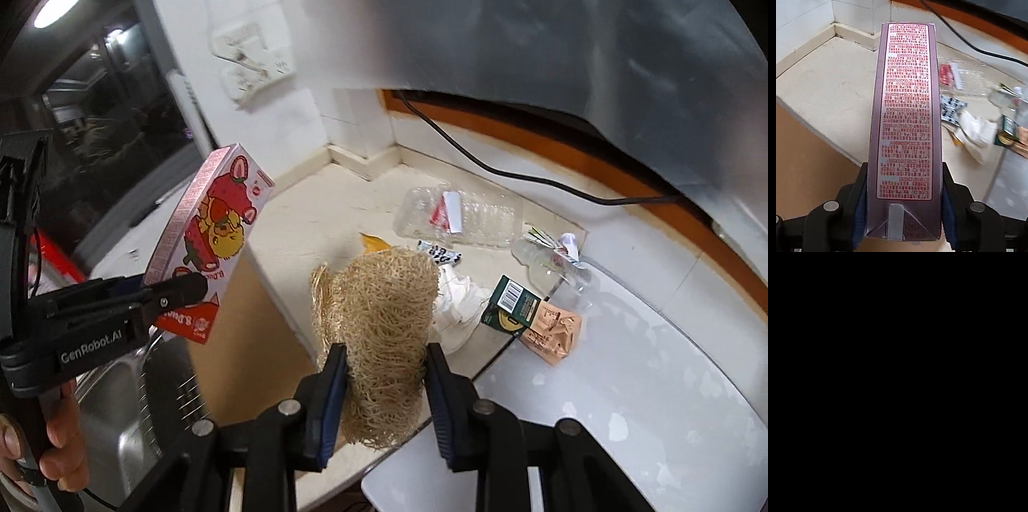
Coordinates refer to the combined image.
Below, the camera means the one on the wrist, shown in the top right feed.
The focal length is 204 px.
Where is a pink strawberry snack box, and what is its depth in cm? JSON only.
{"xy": [906, 125], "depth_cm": 10.0}
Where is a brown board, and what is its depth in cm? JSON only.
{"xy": [793, 145], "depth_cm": 34.0}
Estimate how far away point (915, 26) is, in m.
0.12
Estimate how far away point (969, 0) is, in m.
0.29
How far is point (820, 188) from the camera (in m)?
0.30
